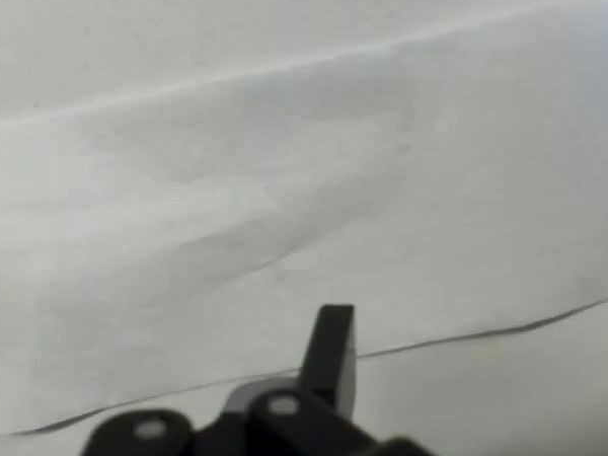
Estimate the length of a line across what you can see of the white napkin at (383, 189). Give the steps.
Actual span ≈ 8.2 cm
Edges: (353, 51), (418, 344)
Span in pixels = √((418 - 353)² + (344 - 51)²) = 300 px
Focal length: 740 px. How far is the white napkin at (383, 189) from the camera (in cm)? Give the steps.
Depth = focal length · actual span / span in pixels = 740 · 8.2 / 300 = 20.2 cm
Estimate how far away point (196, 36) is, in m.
0.194
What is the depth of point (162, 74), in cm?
19.5
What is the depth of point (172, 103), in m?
0.196
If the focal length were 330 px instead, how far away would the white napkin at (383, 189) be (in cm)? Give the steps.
Depth = focal length · actual span / span in pixels = 330 · 8.2 / 300 = 9.0 cm
